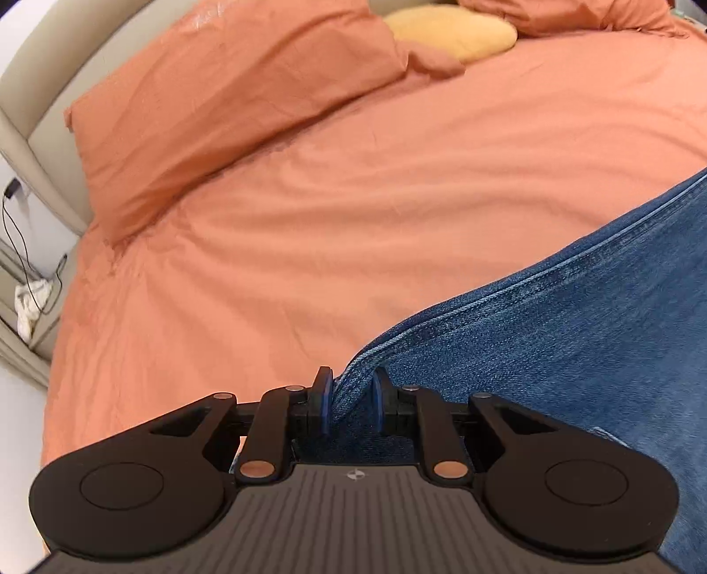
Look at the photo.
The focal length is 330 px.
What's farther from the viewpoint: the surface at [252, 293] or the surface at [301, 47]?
The surface at [301, 47].

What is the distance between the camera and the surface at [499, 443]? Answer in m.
Around 0.069 meters.

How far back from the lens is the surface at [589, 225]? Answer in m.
Around 0.185 meters.

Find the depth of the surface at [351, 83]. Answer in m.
Around 0.374 meters.

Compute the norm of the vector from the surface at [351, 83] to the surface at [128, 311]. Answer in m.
Around 0.431 meters.

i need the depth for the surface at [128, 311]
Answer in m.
Around 0.376 meters.

